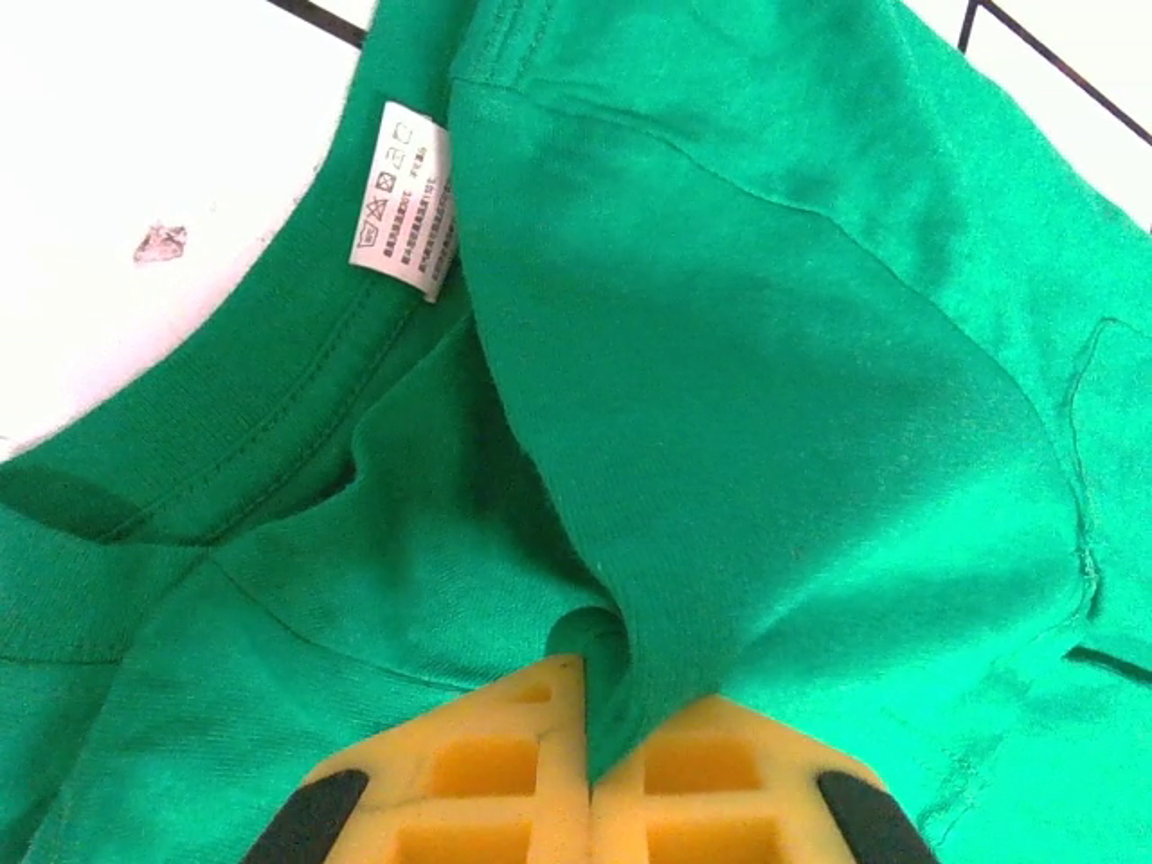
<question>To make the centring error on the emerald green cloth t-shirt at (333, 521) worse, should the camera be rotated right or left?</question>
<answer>Right.</answer>
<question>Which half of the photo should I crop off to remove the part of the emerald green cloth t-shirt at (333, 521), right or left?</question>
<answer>Left.</answer>
